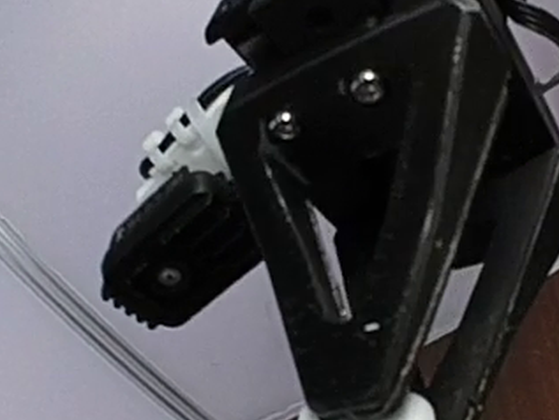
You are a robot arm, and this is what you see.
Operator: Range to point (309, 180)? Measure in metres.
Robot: 0.133
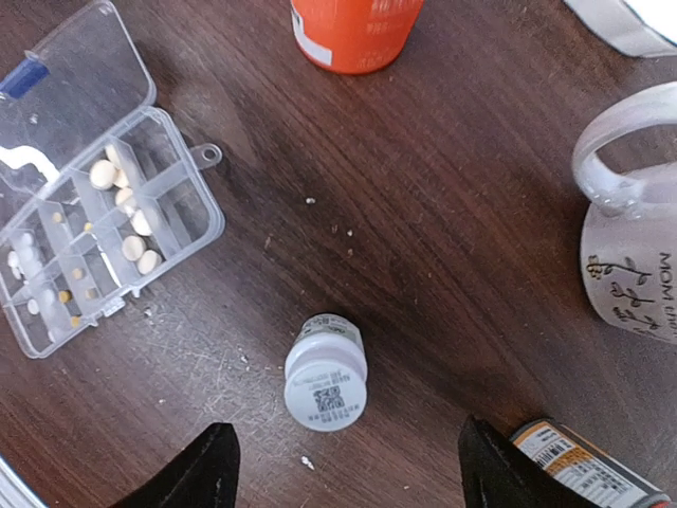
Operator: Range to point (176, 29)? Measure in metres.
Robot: 0.143
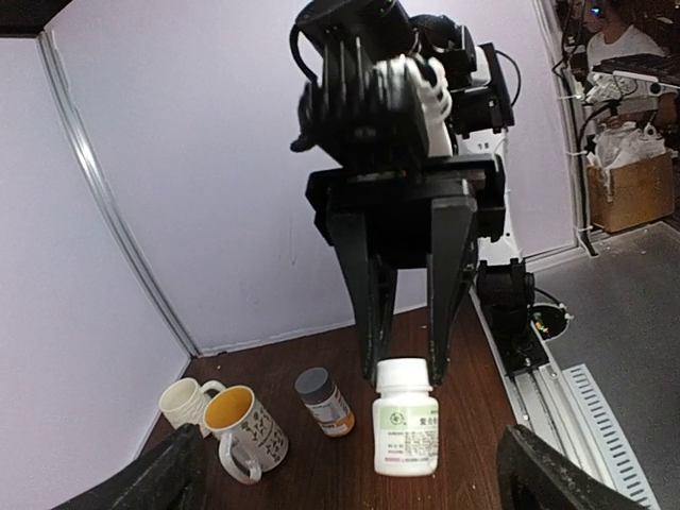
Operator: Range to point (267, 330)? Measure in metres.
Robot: 0.867
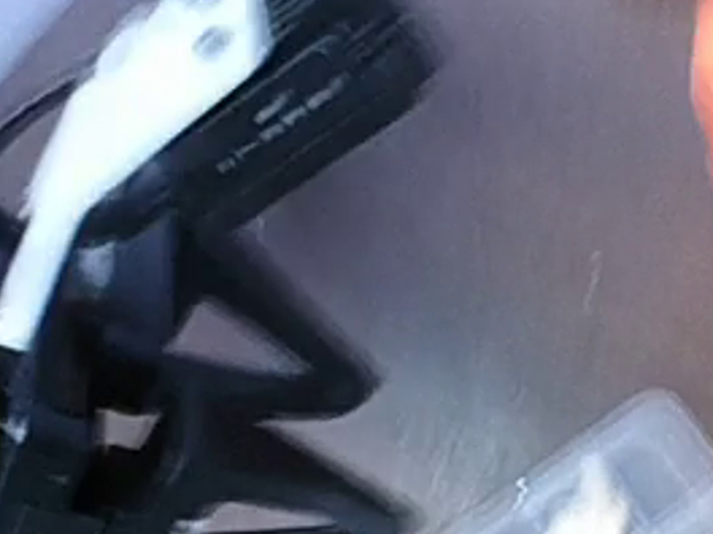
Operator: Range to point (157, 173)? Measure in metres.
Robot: 0.158
